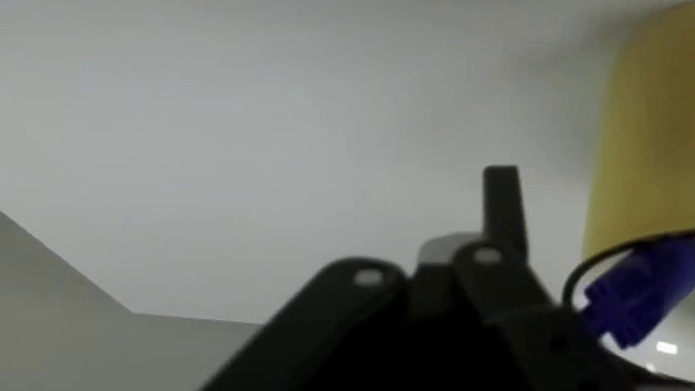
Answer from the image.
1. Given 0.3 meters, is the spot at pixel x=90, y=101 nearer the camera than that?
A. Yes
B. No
B.
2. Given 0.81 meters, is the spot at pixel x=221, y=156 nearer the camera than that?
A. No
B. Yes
B.
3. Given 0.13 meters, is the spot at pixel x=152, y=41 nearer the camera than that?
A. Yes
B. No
B.
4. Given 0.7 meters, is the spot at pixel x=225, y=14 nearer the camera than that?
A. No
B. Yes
B.
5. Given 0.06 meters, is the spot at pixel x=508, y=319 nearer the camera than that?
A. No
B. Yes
A.
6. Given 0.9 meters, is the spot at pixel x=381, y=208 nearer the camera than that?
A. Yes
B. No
A.
